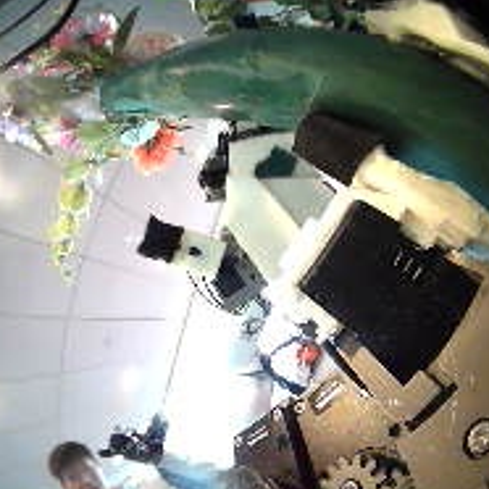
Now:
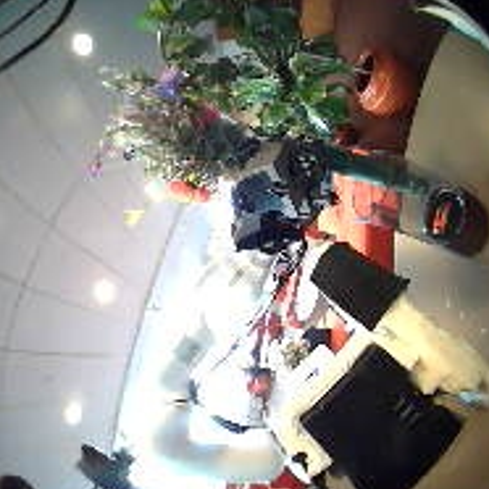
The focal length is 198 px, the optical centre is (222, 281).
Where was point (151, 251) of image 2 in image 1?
[206, 215]
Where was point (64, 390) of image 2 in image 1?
[126, 351]
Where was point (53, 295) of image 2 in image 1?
[115, 264]
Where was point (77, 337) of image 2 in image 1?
[139, 302]
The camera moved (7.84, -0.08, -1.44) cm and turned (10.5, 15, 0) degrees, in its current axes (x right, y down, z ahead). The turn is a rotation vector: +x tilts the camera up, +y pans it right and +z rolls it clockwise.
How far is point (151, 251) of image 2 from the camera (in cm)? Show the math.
In image 1: (206, 215)
Lens distortion: small
Corrected for the turn = (206, 215) rotated by (-10.5, -15, 0) degrees = (153, 251)
Shift in x = 153 - 151 = 2 px, too small to triangulate
Depth ≈ 314.0 cm
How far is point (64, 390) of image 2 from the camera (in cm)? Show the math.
In image 1: (126, 351)
Lens distortion: too large to triangulate
Depth ≈ 161.0 cm
